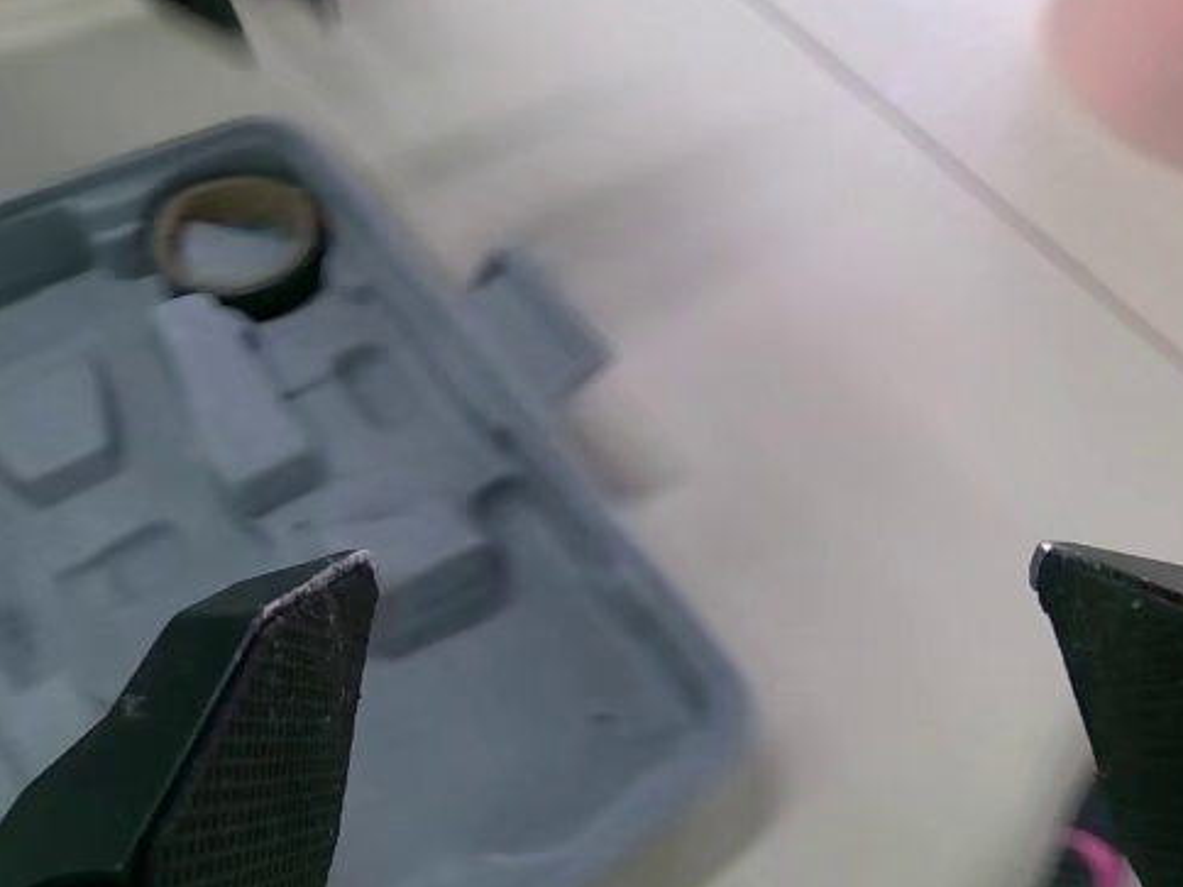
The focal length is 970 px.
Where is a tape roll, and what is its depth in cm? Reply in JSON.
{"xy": [245, 201], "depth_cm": 24.4}
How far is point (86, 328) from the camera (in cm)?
22.4
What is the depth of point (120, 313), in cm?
22.7
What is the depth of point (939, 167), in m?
0.305
